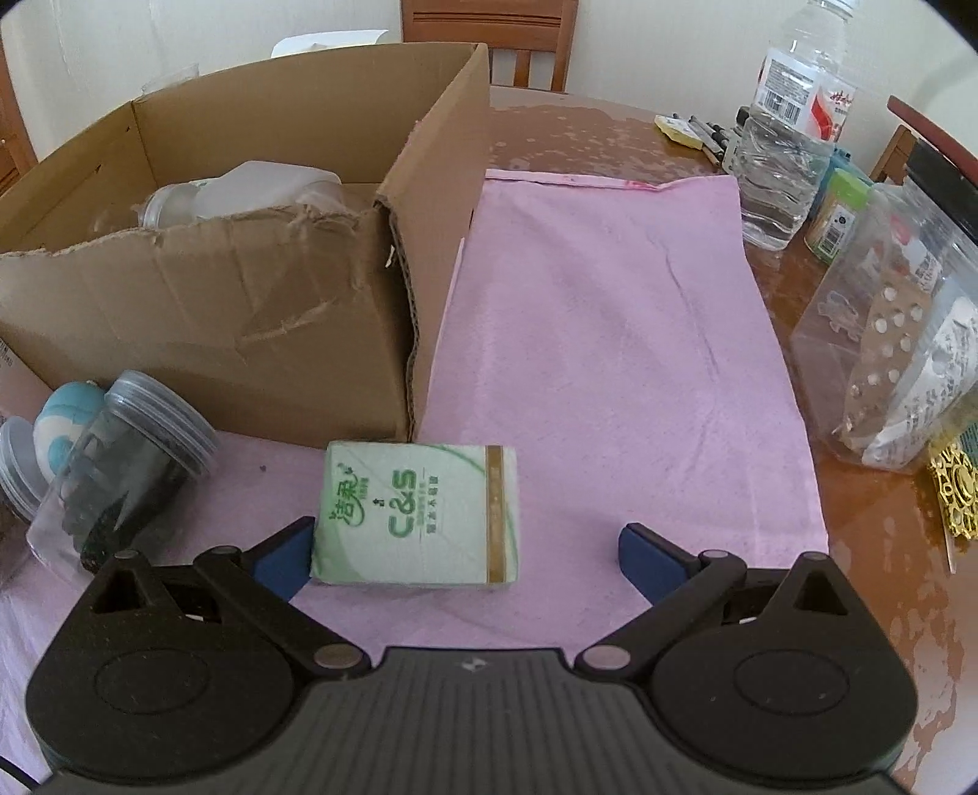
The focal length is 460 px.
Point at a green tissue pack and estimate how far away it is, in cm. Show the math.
Position in the image: (419, 517)
Endpoints: (319, 512), (518, 516)
Apparent span = sqrt((518 - 319)^2 + (516 - 512)^2) = 199 px
True span ≈ 5.7 cm
Depth = focal length * true span / apparent span = 460 * 5.7 / 199 = 13.2 cm
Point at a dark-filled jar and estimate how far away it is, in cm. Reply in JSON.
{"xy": [128, 464], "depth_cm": 12.0}
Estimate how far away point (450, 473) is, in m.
0.130
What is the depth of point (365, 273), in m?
0.092
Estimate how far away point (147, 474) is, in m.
0.124
